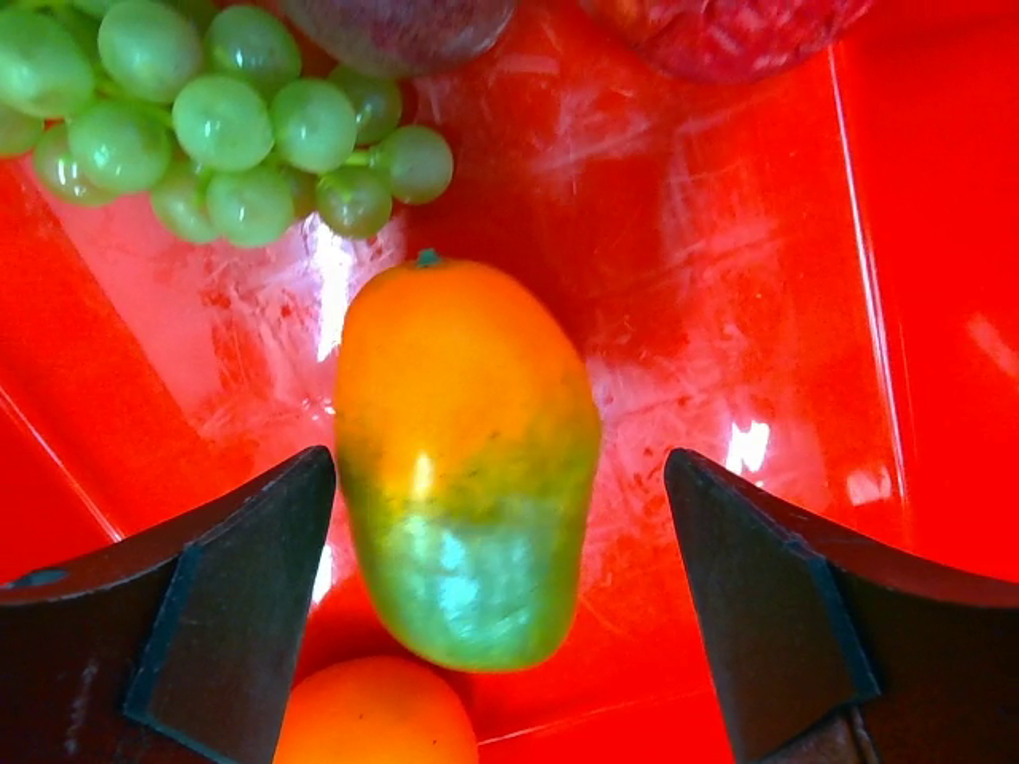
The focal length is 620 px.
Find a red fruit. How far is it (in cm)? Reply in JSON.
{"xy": [384, 38], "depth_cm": 11.4}
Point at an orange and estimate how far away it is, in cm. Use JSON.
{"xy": [379, 709], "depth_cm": 19.7}
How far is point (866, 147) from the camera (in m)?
0.155
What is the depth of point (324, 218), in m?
0.153
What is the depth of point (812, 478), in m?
0.200
